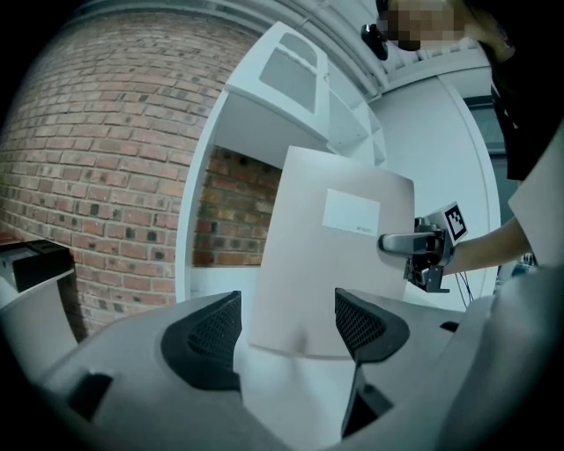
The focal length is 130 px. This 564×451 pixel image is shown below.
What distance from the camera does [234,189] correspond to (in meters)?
0.509

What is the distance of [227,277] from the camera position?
432mm

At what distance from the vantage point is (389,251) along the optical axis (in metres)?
0.160

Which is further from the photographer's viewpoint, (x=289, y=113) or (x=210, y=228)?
(x=210, y=228)

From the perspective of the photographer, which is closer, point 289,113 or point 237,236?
point 289,113

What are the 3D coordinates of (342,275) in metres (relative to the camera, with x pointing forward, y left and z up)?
(0.165, -0.076, -0.066)

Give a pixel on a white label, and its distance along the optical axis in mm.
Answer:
(352,213), 171 mm

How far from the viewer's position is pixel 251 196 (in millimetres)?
551

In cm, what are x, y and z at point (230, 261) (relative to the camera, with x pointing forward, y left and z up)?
(50.8, 22.3, -14.3)

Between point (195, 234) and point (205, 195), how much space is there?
0.499ft

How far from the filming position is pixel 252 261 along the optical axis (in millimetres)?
561

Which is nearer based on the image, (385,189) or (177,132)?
(385,189)

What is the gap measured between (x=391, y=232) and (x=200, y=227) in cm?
54.4

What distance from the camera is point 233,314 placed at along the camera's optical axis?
7.5 centimetres

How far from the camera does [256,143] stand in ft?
1.262

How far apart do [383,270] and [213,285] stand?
1.548ft

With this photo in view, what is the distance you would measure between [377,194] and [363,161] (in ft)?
2.026

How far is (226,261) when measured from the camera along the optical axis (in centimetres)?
50.0
